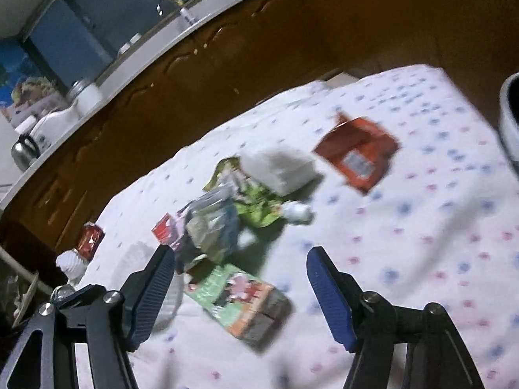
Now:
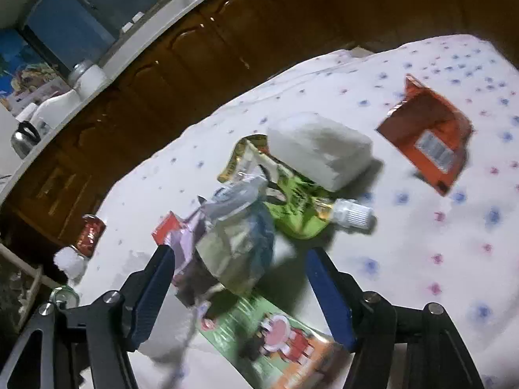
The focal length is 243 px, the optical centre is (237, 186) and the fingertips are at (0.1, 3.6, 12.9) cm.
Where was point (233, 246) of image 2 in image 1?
[210, 226]
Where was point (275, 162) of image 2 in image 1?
[245, 177]
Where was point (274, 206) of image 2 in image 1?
[242, 206]
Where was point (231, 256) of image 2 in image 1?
[208, 232]
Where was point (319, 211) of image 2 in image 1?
[273, 209]
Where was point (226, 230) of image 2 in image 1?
[205, 216]
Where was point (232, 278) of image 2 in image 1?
[209, 247]
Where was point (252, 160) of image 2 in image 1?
[228, 175]
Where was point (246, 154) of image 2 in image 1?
[224, 170]
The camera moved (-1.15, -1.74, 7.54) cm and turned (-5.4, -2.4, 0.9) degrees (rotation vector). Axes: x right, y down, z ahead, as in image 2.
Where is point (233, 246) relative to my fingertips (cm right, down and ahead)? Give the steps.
Match in image 1: (210, 226)
Lens distortion: small
Without the rotation = (210, 226) rotated by (5.4, 2.4, -0.9) degrees = (221, 203)
Parallax in y = 203 - 246 = -43 px
Pixels from centre = 203 - 186 = 17 px
Depth = (focal length × move down - pixels from centre × move ahead) / parallax = (243 × (-1.74) - 17 × 7.54) / (-43) = (-422.82 - 128.18) / (-43) = -551 / (-43) = 12.8 cm
Right of the camera = (x - centre x) × depth / focal length = (233 - 237) × 12.8 / 243 = -0.2 cm
Down from the camera = (y - centre y) × depth / focal length = (246 - 186) × 12.8 / 243 = 3.2 cm
From the fingertips = (right, down, depth) - fingertips = (-0.2, 3.2, 12.8) - (0.1, 3.6, 12.9) = (-0.3, -0.4, -0.1) cm
Would the fingertips close on that exact spot? yes
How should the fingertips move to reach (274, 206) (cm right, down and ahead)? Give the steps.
Match in image 1: (242, 206)
Lens distortion: small
Without the rotation = (242, 206) rotated by (5.4, 2.4, -0.9) degrees = (252, 183)
Parallax in y = 183 - 206 = -23 px
Pixels from centre = 183 - 186 = -3 px
Depth = (focal length × move down - pixels from centre × move ahead) / parallax = (243 × (-1.74) - (-3) × 7.54) / (-23) = (-422.82 - (-22.62)) / (-23) = -400.2 / (-23) = 17.4 cm
Right of the camera = (x - centre x) × depth / focal length = (274 - 237) × 17.4 / 243 = 2.6 cm
Down from the camera = (y - centre y) × depth / focal length = (206 - 186) × 17.4 / 243 = 1.4 cm
From the fingertips = (right, down, depth) - fingertips = (2.6, 1.4, 17.4) - (0.1, 3.6, 12.9) = (2.5, -2.2, 4.5) cm
Would the fingertips close on that exact spot? no
